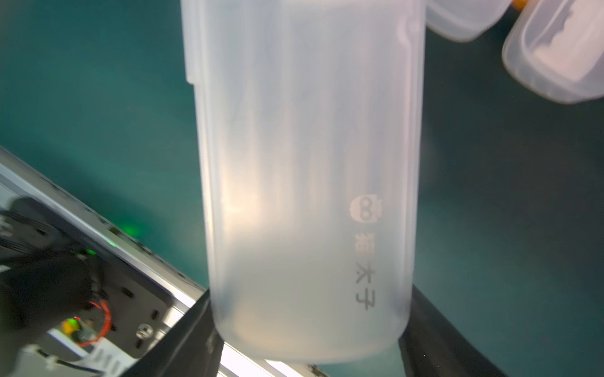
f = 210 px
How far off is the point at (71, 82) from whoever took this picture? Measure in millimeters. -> 221 millimeters.
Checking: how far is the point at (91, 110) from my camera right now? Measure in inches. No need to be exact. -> 9 inches.
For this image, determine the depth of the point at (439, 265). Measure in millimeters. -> 202 millimeters.
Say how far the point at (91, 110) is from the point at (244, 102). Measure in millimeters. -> 260 millimeters.
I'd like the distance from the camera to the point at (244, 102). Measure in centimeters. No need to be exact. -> 6 centimeters.
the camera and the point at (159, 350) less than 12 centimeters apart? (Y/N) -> Y.
